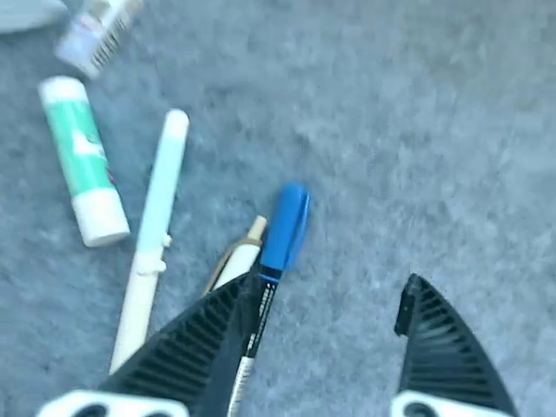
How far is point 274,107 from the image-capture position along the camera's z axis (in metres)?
0.195

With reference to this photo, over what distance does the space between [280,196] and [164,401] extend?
0.120 m

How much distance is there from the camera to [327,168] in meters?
0.190

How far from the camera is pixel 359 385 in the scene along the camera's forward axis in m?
0.175

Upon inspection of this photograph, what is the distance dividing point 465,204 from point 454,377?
120mm

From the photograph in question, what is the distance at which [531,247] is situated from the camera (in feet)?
0.600

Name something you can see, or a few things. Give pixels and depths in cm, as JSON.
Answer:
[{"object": "blue pen", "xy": [282, 228], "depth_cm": 17.7}]

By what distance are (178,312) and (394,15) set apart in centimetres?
18.4

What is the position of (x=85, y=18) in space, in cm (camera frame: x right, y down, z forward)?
(-10.1, -9.5, 19.5)

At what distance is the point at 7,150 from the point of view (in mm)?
195

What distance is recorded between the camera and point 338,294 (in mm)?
180

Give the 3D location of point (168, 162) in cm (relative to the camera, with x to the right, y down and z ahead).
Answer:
(-5.6, -2.2, 18.4)

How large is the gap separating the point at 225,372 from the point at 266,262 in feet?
0.259

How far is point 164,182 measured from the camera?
0.182 meters

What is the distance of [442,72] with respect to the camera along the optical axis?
0.198 metres
